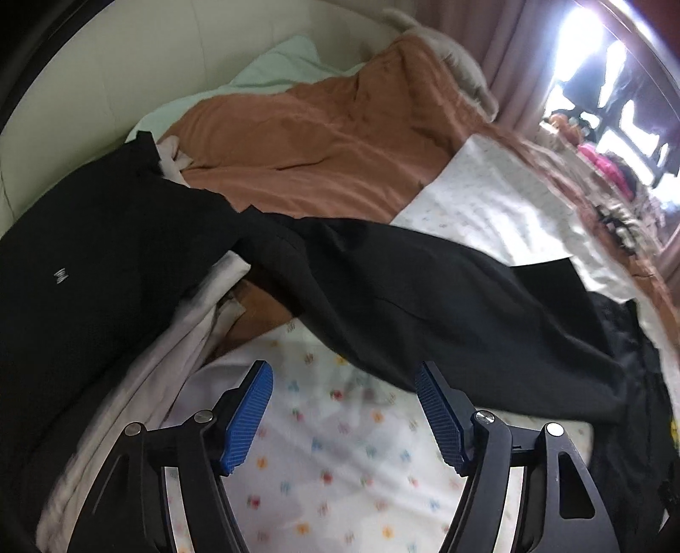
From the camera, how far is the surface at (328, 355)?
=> The depth is 6.9 inches.
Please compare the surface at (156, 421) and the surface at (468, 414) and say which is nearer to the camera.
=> That would be the surface at (468, 414).
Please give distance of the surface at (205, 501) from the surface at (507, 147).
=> Looks like 28.3 inches.
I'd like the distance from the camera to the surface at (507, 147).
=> I'd estimate 18.1 inches.
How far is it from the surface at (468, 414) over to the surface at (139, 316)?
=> roughly 5.6 inches
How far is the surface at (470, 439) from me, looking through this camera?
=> Around 2.6 inches.
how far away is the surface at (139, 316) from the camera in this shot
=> Somewhere near 3.8 inches.
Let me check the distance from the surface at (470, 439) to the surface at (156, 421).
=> My estimate is 6.1 inches.
